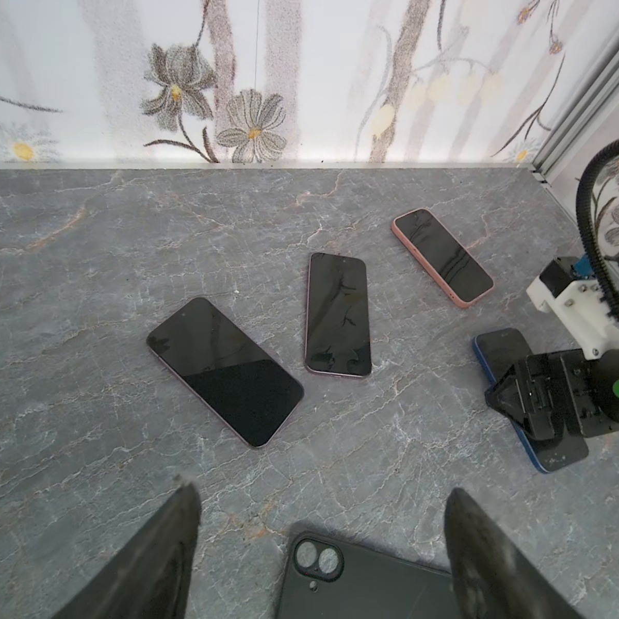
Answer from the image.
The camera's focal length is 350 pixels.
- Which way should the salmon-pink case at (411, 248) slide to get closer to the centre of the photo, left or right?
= left
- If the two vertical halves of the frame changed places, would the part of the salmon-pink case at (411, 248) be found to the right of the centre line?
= no
